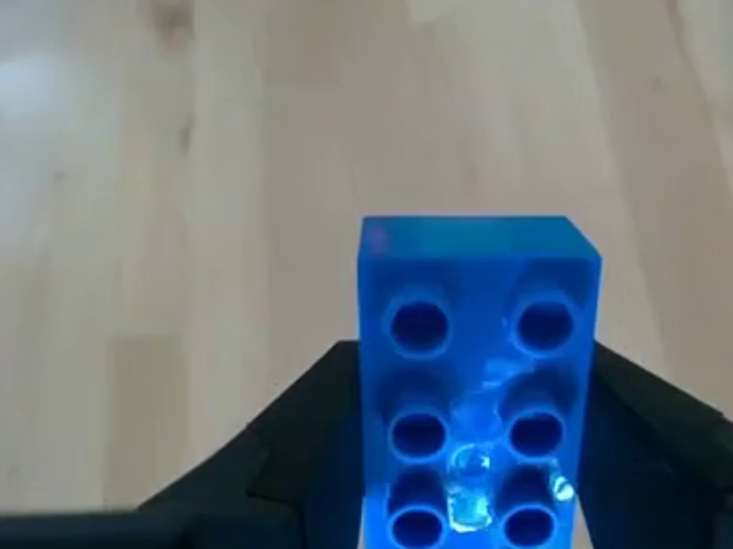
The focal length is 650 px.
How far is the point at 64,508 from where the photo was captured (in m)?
0.342

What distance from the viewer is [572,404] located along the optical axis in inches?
3.42

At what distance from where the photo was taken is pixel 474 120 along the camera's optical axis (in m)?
0.350

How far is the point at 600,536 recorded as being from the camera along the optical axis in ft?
0.280

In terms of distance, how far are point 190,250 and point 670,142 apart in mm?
264

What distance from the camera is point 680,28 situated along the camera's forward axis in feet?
1.098

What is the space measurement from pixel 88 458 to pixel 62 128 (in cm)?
21.3

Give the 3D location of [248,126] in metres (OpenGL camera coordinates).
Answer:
(-0.070, 0.088, -0.388)

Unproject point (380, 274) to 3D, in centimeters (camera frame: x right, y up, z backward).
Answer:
(0.2, 0.0, -8.6)

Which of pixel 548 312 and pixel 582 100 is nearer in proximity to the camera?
pixel 548 312

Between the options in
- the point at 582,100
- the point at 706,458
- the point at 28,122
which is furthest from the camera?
the point at 28,122

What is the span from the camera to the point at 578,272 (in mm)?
84

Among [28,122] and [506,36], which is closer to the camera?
[506,36]

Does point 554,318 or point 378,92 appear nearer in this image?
point 554,318

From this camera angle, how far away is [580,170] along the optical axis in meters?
0.325

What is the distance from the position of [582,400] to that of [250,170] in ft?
1.039

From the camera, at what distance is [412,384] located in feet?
0.294

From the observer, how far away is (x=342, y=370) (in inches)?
3.64

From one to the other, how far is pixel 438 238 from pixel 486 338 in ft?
0.052

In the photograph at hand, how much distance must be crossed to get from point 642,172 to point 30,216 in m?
0.360

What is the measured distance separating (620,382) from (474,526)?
0.106 ft

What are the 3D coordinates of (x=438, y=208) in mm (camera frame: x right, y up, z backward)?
(38, 35, -339)

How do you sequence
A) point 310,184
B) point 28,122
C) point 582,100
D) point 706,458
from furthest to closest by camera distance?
point 28,122 > point 310,184 > point 582,100 > point 706,458
